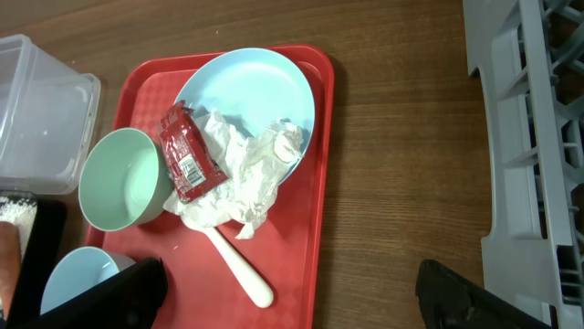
(1) State the lateral offset of the mint-green bowl at (126, 183) with respect to the gripper tips. Measure in cm. Answer in JSON. Count right as positive.
Solution: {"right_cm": -21.4}
(2) tcp to the mint-green bowl at (126, 183) along the approach axis, how far
Measure in cm. Answer in JSON.
Solution: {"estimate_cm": 26.6}
(3) how much further forward from the gripper tips to the pale blue plate at (250, 83)
Measure in cm. Answer in JSON.
Solution: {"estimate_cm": 29.3}
(4) Align with the red wrapper at (197, 174): left or right? Answer in JSON.
Solution: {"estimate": "left"}
(5) Give me the in-plane correction for aiming the gripper at the red tray at (207, 302). Measure in cm. Answer in JSON. Use signs: + is right and up.
Solution: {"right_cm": -8.8, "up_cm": -19.3}
(6) From the wrist camera, does the pale blue plate at (250, 83) show up left or right of the gripper? Answer in JSON.
Solution: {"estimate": "left"}
(7) What forward advance puts the fingertips level with the red wrapper at (197, 174) in cm? Answer in JSON.
Solution: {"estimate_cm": 20.5}
